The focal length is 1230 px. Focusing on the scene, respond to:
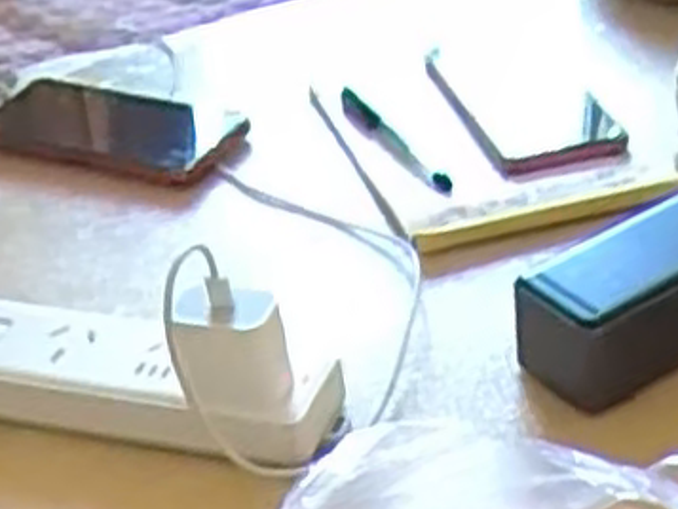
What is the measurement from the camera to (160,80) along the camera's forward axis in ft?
2.893

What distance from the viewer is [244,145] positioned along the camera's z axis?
0.750m

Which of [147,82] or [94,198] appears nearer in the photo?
[94,198]

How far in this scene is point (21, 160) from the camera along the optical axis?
764 millimetres

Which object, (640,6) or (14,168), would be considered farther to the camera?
(640,6)

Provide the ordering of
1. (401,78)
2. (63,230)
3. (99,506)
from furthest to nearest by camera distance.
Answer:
(401,78) > (63,230) > (99,506)

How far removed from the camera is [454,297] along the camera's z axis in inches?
25.30

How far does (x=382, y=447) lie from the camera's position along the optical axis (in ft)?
1.157

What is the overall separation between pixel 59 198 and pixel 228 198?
3.93 inches

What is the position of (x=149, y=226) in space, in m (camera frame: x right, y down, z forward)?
(-0.104, -0.015, 0.692)

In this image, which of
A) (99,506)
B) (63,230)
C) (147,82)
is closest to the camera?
(99,506)

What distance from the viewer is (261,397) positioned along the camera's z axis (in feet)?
1.658

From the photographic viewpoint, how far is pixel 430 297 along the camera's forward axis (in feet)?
2.086

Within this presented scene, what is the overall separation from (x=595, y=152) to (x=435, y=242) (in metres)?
0.122

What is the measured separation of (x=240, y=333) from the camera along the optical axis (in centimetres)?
48.5

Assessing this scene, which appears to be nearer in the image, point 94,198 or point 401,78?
point 94,198

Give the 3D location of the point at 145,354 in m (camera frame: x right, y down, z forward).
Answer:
(-0.084, 0.044, 0.542)

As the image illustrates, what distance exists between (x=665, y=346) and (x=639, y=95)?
1.926 feet

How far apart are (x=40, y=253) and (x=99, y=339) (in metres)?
0.141

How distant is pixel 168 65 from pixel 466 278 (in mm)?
348

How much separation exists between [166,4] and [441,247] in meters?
0.767

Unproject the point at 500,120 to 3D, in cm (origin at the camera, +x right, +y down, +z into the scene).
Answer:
(14.5, -12.0, 110.4)

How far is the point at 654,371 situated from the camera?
1.772ft
